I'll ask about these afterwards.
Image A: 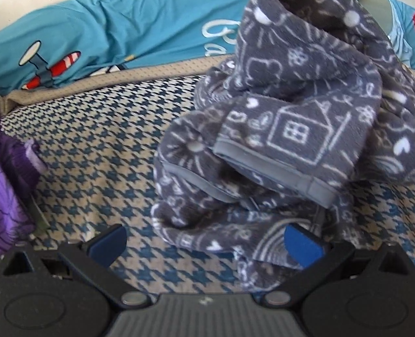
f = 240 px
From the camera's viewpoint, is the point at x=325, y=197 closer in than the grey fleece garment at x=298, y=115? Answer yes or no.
Yes.
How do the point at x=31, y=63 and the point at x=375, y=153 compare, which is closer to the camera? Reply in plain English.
Pretty sure it's the point at x=375, y=153.
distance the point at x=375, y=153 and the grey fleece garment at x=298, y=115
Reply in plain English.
Around 62 millimeters, point to point.
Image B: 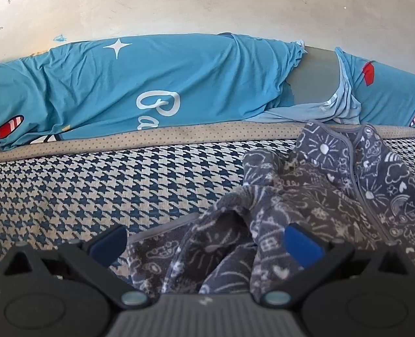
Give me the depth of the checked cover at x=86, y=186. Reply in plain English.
I'd say 318 millimeters.
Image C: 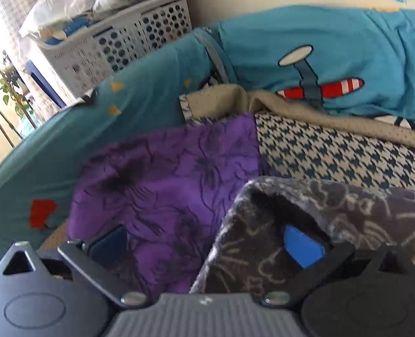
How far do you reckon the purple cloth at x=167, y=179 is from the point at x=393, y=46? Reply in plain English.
356 millimeters
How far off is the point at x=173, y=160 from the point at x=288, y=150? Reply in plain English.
Somewhere around 165 millimeters.
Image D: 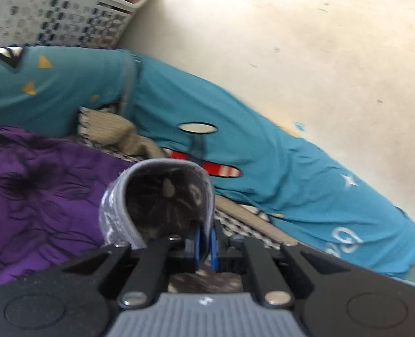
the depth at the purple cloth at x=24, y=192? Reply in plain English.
175 millimeters from the camera.
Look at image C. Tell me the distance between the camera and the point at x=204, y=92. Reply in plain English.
Looks like 440 millimeters.
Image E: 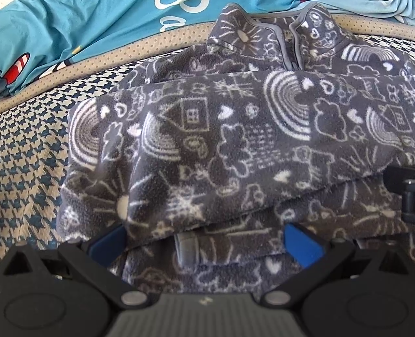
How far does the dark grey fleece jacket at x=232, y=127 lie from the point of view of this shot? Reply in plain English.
That's 178 millimeters.
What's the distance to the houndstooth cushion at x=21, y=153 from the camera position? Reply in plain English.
About 236 millimeters.
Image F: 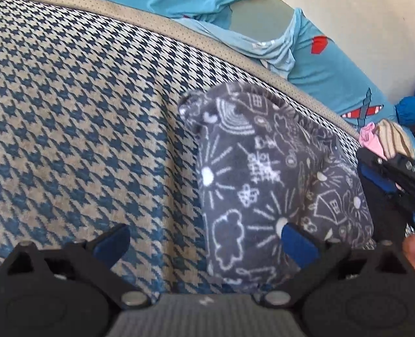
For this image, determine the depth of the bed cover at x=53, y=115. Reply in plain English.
Roughly 210 millimeters.
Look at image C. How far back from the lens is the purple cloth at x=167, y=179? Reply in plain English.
268 millimeters, roughly.
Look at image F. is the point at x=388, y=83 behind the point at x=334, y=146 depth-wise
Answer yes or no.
Yes.
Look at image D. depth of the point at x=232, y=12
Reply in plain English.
Depth: 462 millimeters.
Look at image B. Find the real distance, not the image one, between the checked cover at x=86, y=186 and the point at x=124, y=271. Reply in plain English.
I get 148 millimeters.
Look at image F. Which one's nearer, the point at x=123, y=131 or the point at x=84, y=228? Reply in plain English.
It looks like the point at x=84, y=228 is nearer.
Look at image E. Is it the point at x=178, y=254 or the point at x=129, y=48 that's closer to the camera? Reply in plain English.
The closer one is the point at x=178, y=254.
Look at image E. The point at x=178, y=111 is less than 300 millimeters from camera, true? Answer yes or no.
Yes.
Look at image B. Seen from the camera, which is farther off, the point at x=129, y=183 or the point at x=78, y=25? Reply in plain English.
Farther: the point at x=78, y=25
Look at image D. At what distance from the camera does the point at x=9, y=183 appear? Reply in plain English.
About 162 millimeters.
